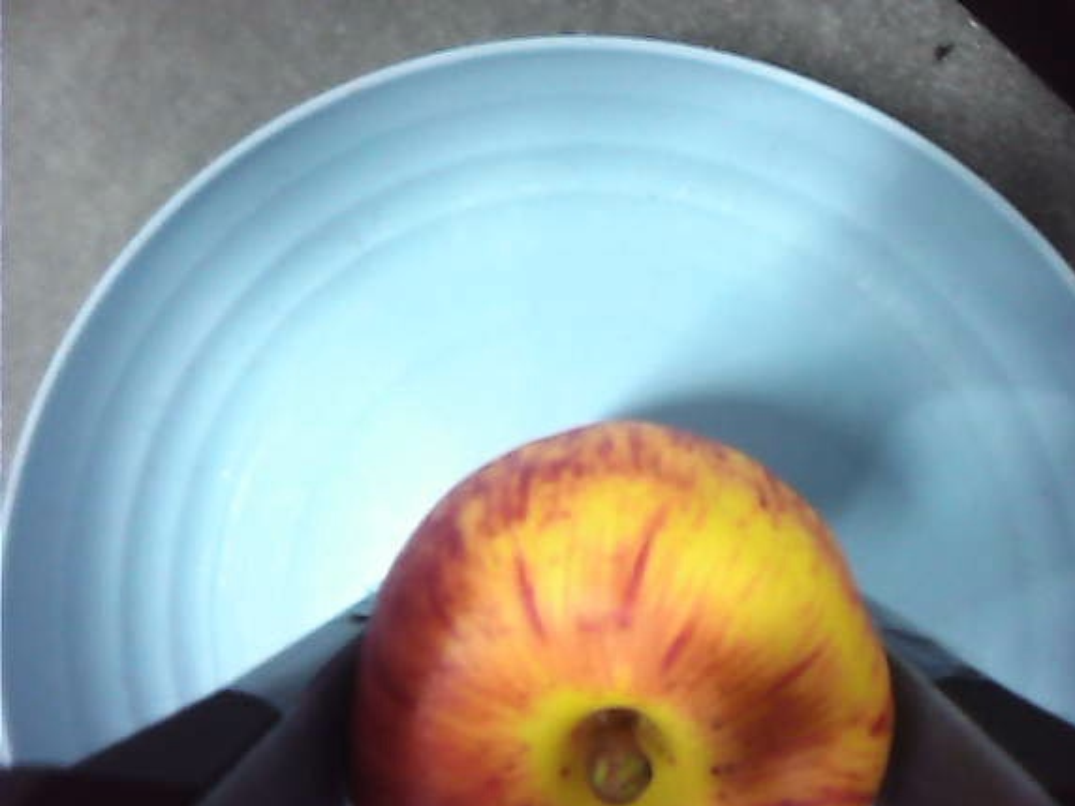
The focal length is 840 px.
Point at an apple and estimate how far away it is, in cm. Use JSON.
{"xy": [621, 637], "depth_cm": 8.3}
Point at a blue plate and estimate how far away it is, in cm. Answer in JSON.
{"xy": [495, 245], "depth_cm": 15.1}
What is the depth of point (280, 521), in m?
0.157
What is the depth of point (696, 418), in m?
0.149
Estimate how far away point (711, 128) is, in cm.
13.6
